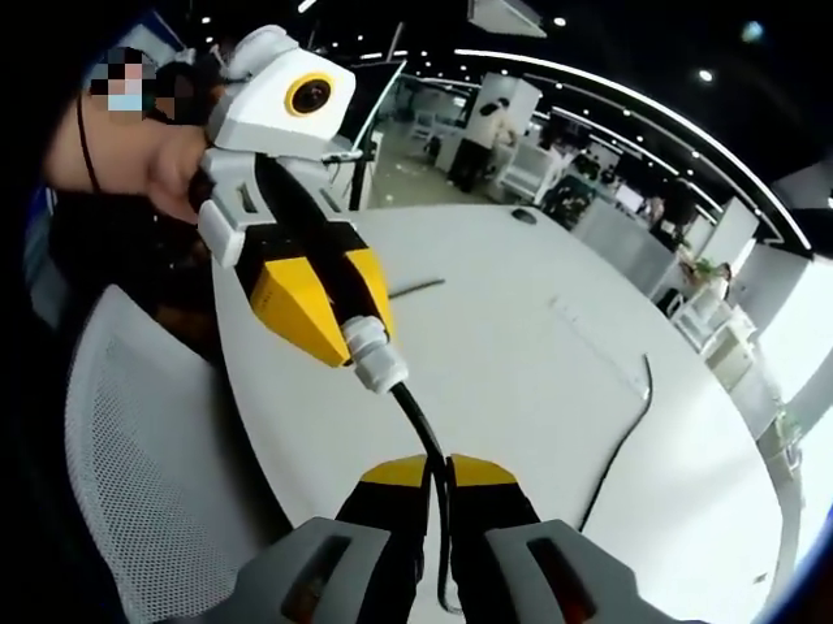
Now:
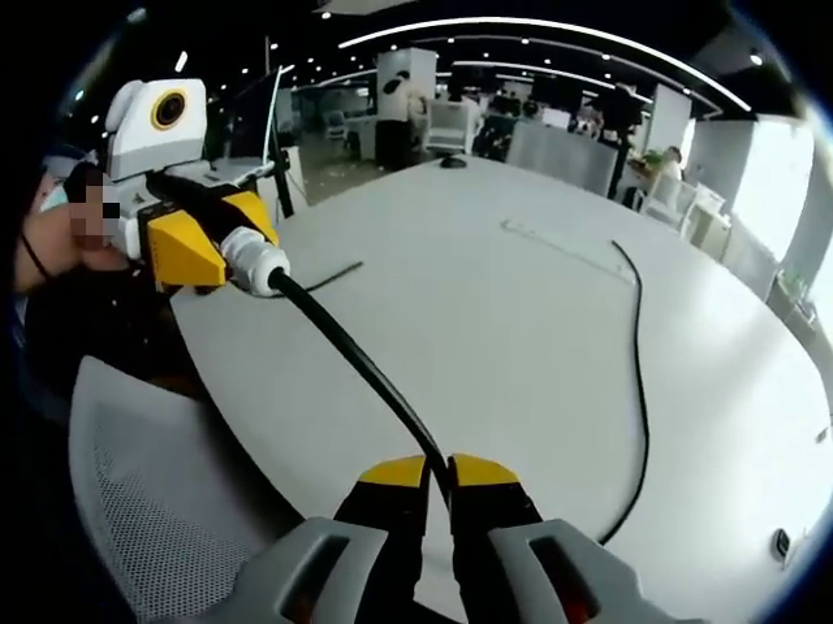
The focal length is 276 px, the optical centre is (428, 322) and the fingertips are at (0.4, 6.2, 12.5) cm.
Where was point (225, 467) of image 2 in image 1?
[222, 442]
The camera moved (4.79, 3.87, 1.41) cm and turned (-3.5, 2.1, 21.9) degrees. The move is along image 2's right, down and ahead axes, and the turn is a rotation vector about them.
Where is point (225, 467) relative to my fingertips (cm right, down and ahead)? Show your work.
Same point in image 1: (222, 442)
Lens distortion: too large to triangulate
Depth by eye ≈ 20.3 cm
Right of the camera ≈ -21.5 cm
Down from the camera ≈ 15.4 cm
From the fingertips = (right, down, depth) - fingertips = (-21.5, 15.4, 20.3) - (0.4, 6.2, 12.5) = (-21.9, 9.2, 7.8) cm
If I closed now, would that point be between the fingertips? no
